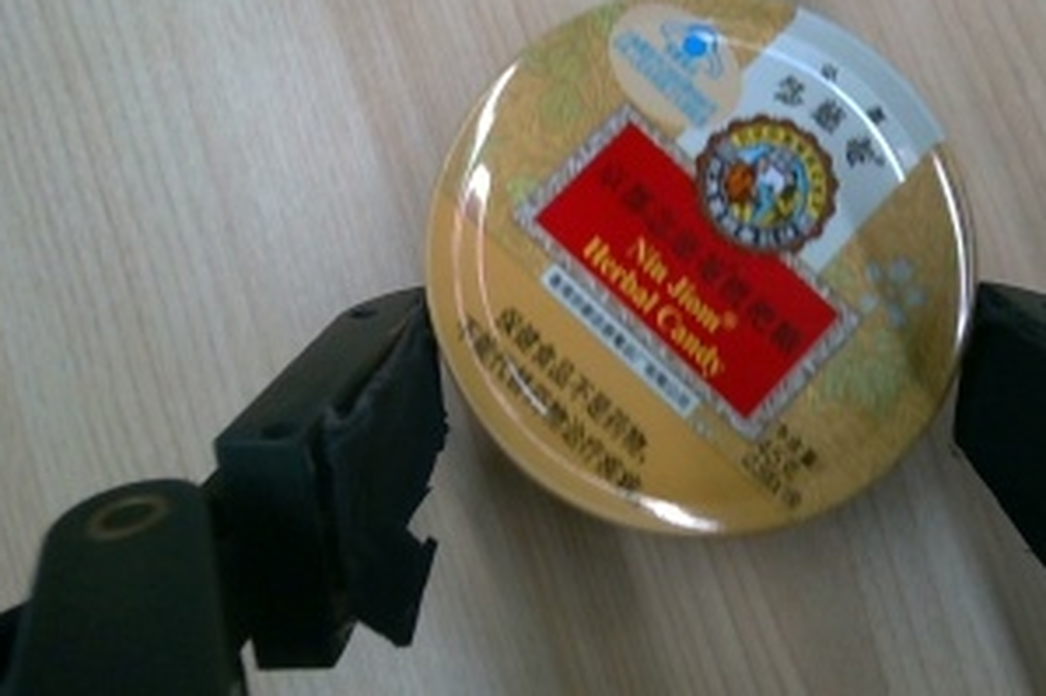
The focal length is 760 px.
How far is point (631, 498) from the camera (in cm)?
9.0
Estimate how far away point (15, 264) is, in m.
0.115
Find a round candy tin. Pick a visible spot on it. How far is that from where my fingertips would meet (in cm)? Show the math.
Where the fingertips would meet: at (698, 321), depth ~ 11.2 cm
Round candy tin: at (697, 239), depth ~ 9.5 cm
Forward = object depth - fingertip depth = 9.5 - 11.2 = -1.7 cm
Right of the fingertips ~ -0.1 cm
Down from the fingertips ~ -1.1 cm
Total distance = sqrt(forward**2 + right**2 + down**2) = sqrt((-1.7)**2 + (-0.1)**2 + (-1.1)**2) = 2.0 cm
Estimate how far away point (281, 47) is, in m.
0.121
